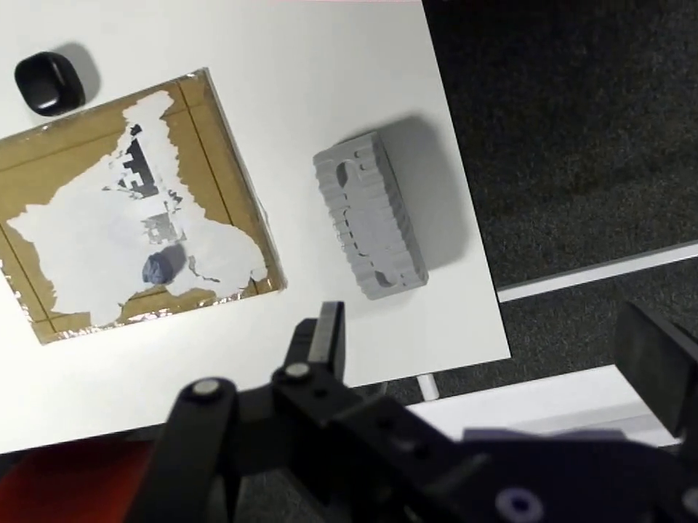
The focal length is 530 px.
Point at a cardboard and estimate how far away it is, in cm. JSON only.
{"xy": [110, 219], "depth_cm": 49.5}
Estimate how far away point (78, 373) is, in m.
0.56
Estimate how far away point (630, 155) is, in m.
1.13
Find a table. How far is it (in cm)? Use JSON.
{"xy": [304, 66], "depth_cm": 43.1}
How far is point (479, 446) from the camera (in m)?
0.09
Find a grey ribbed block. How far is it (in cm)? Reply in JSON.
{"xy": [371, 217], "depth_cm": 40.7}
